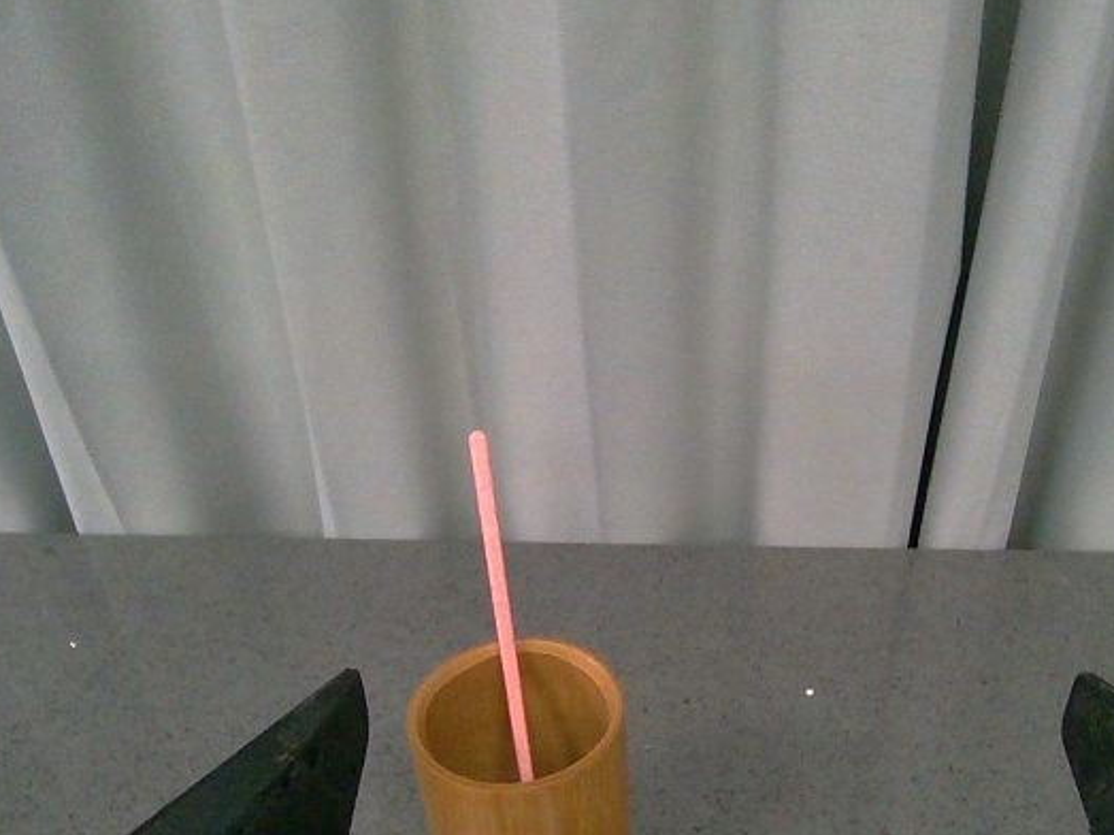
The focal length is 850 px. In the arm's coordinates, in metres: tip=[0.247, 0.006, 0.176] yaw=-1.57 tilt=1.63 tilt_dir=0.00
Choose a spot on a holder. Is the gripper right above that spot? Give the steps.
Holder: at (525, 821)
Where the gripper would land: below the image
Error right in the image ~ -0.048 m
Error up in the image ~ 0.132 m
Image right, in the arm's axes = (cos(yaw), sin(yaw)) = (cos(-1.57), sin(-1.57)) = (0.001, -1.000)
Image up, in the arm's axes = (-sin(yaw), cos(yaw)) = (1.000, 0.001)
Move = error right * image right + error up * image up = -0.048 * (0.001, -1.000) + 0.132 * (1.000, 0.001) = (0.132, 0.048) m
New position = tip + move = (0.247, 0.006) + (0.132, 0.048) = (0.379, 0.054) m
Length of the move = sqrt(0.132**2 + 0.048**2) = 0.140 m
Lined up (within 0.02 m)? 0.140 >= 0.02, so no
